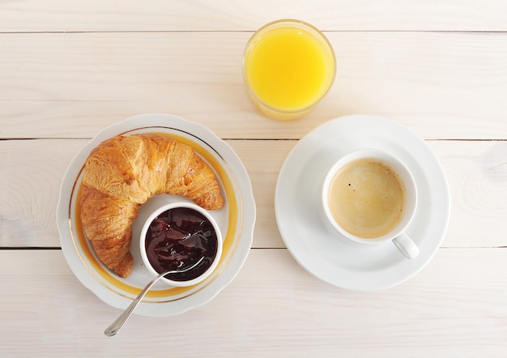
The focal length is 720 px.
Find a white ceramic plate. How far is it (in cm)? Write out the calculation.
Pixel: (139, 276)
Endpoints: (83, 283), (240, 161)
Apparent size = sqrt((240 - 83)^2 + (283 - 161)^2) = 199 px
Physical size: about 18.0 cm
Depth = focal length * physical size / apparent size = 720 * 18.0 / 199 = 65.1 cm
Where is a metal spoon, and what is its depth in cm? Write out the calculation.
Pixel: (138, 299)
Endpoints: (104, 333), (203, 257)
Apparent size = sqrt((203 - 104)^2 + (333 - 257)^2) = 125 px
Physical size: about 10.3 cm
Depth = focal length * physical size / apparent size = 720 * 10.3 / 125 = 59.3 cm
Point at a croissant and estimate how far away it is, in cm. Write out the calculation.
Pixel: (134, 186)
Endpoints: (84, 230), (191, 149)
Apparent size = sqrt((191 - 84)^2 + (230 - 149)^2) = 134 px
Physical size: about 11.6 cm
Depth = focal length * physical size / apparent size = 720 * 11.6 / 134 = 62.3 cm
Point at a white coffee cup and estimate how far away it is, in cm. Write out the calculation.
Pixel: (370, 199)
Endpoints: (338, 160), (416, 256)
Apparent size = sqrt((416 - 338)^2 + (256 - 160)^2) = 124 px
Physical size: about 11.0 cm
Depth = focal length * physical size / apparent size = 720 * 11.0 / 124 = 63.9 cm
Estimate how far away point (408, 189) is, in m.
0.62
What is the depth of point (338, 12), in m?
0.69
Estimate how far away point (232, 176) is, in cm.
65.5
